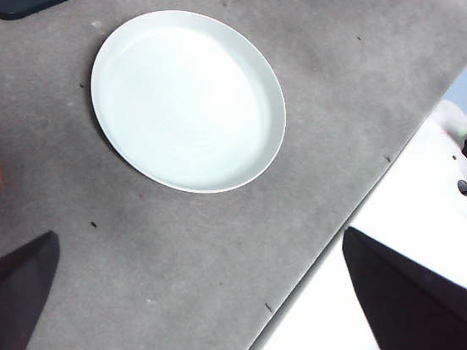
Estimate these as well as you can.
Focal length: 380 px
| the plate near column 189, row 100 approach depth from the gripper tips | 26 centimeters |
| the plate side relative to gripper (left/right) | left |
